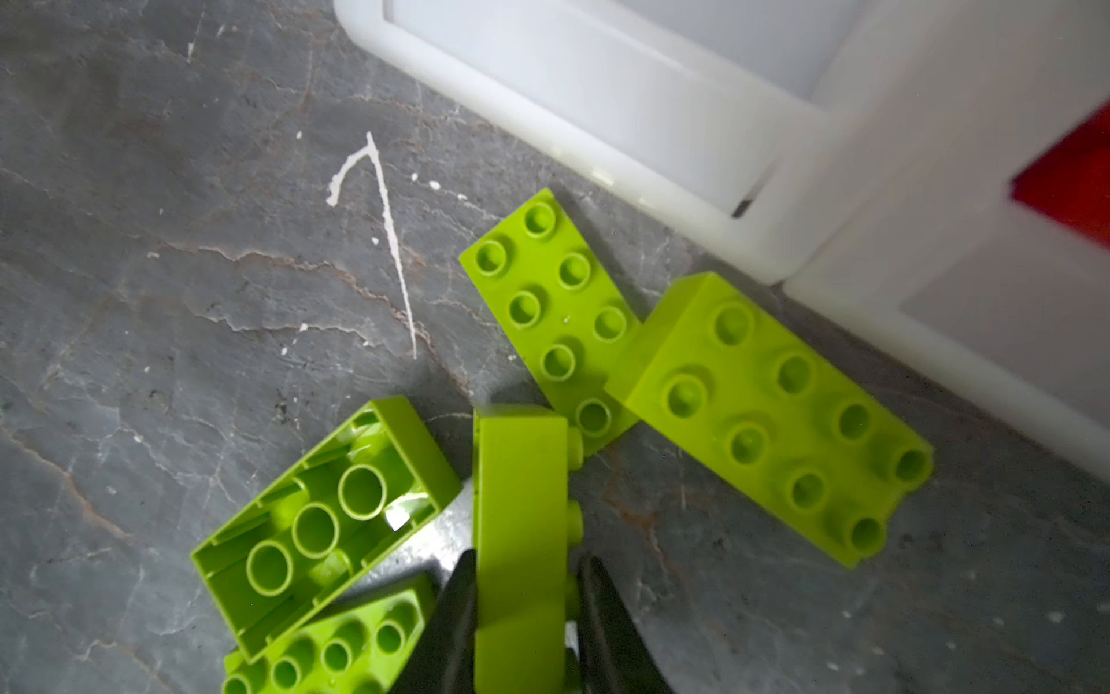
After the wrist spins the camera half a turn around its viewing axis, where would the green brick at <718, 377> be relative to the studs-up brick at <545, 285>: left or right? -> Left
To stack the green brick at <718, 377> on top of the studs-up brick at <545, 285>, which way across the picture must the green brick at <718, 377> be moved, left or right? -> Left
